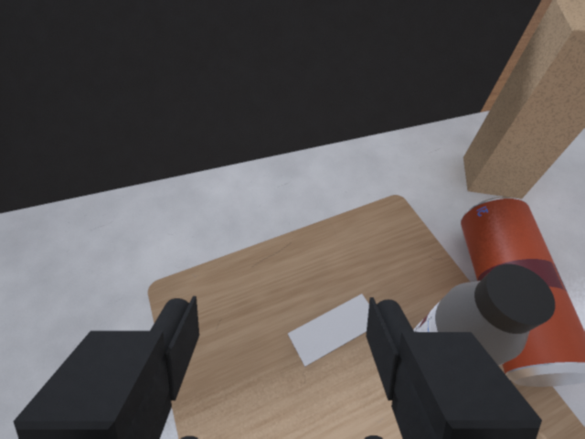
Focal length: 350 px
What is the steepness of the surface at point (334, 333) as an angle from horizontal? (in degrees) 0°.
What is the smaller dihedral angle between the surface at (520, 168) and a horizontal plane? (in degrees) 90°.
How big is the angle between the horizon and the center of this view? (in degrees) 55°.
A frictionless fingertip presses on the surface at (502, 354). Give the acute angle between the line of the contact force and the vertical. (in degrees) 69°.
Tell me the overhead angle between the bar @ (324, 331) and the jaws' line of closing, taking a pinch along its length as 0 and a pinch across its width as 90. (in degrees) 28°.
